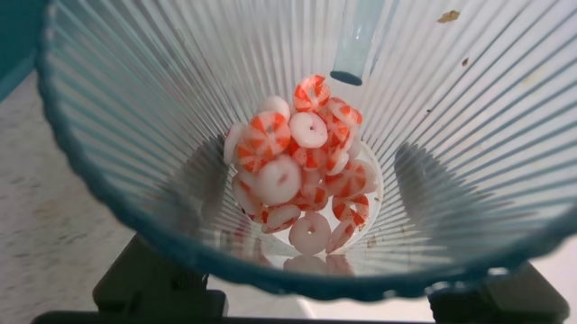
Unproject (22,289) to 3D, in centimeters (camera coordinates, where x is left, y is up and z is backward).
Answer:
(18.1, -8.5, -19.9)

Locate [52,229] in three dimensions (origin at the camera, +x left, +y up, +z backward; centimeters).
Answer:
(17.0, -4.7, -21.1)

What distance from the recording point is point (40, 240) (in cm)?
20.5

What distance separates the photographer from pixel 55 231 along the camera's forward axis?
0.212 meters

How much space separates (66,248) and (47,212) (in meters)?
0.032

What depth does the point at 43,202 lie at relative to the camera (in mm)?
205

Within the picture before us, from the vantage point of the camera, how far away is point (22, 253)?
0.648 ft

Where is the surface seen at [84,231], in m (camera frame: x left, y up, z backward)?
(0.159, -0.053, -0.229)

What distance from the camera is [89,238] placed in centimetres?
23.2

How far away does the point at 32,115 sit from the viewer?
0.197 m

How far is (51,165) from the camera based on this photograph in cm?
20.7

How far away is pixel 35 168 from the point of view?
20.0 cm

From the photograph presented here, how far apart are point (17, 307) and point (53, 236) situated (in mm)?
49

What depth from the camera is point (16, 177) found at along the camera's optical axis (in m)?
0.192
